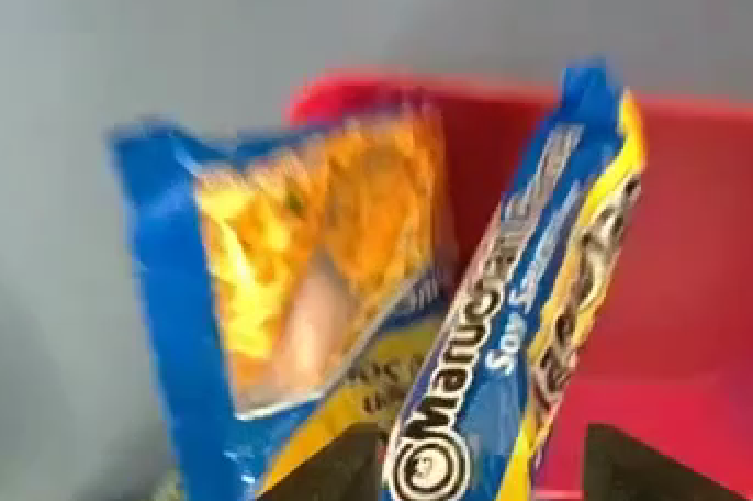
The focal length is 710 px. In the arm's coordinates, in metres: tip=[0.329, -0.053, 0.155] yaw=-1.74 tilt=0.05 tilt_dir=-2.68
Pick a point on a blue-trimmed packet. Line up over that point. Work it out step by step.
Blue-trimmed packet: at (492, 376)
Where the gripper would land: (470, 382)
Gap right in the picture ≈ 0.005 m
Gap up in the picture ≈ 0.000 m
Picture right, in the arm's axes = (cos(yaw), sin(yaw)) = (cos(-1.74), sin(-1.74)) = (-0.168, -0.986)
Picture up, in the arm's axes = (-sin(yaw), cos(yaw)) = (0.986, -0.168)
Move = gap right · picture right + gap up · picture up = 0.005 · (-0.168, -0.986) + 0.000 · (0.986, -0.168) = (-0.001, -0.005) m
Goal = tip + move = (0.329, -0.053) + (-0.001, -0.005) = (0.328, -0.058) m
Distance to move = √((-0.001)² + (-0.005)²) = 0.005 m
Already lined up (within 0.02 m)? 0.005 < 0.02, so yes
